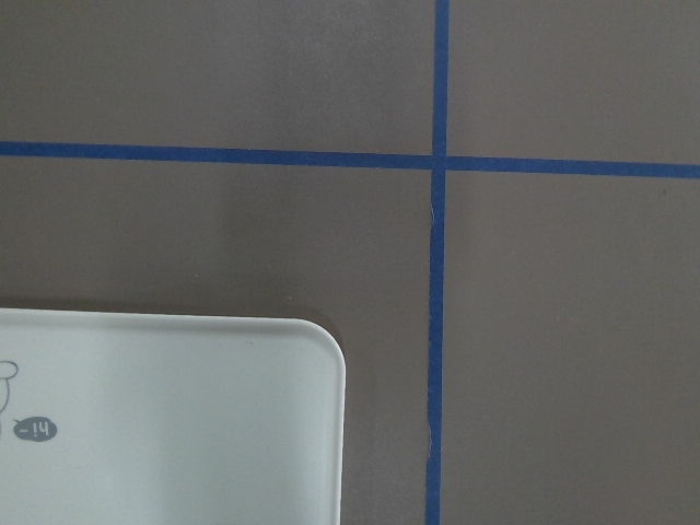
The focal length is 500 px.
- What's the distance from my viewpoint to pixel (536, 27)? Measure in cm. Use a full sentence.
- In camera coordinates, pixel (536, 27) has a depth of 36.3cm.
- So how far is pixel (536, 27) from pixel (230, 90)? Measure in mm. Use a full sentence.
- The actual distance between pixel (536, 27) and pixel (230, 90) is close to 224mm.
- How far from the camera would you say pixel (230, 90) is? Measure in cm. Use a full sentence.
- Along the camera's viewing axis, pixel (230, 90) is 35.4cm out.
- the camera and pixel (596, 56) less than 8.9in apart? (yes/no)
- no
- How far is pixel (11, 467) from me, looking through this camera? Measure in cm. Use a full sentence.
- The depth of pixel (11, 467) is 33.2cm.
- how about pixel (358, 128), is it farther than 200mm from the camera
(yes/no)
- yes
